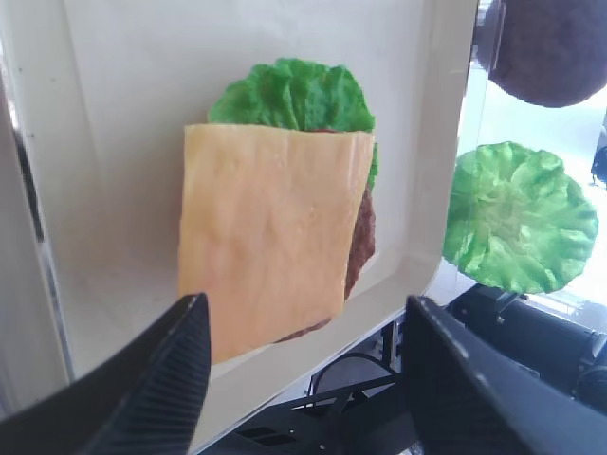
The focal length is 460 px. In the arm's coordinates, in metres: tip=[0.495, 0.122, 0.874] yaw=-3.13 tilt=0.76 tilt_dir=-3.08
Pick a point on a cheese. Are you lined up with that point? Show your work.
Cheese: pixel (270, 209)
Going straight down, the gripper lands at: (210, 259)
Error right in the image: about 0.025 m
Error up in the image: about 0.012 m
Image right, in the arm's axes = (cos(yaw), sin(yaw)) = (cos(-3.13), sin(-3.13)) = (-1.000, -0.012)
Image up, in the arm's axes = (-sin(yaw), cos(yaw)) = (0.012, -1.000)
Move = error right * image right + error up * image up = 0.025 * (-1.000, -0.012) + 0.012 * (0.012, -1.000) = (-0.025, -0.012) m
Target = tip + move = (0.495, 0.122) + (-0.025, -0.012) = (0.470, 0.110) m
Length of the move = sqrt((-0.025)^2 + (-0.012)^2) = 0.028 m
Lined up (within 0.02 m)? 0.028 >= 0.02, so no
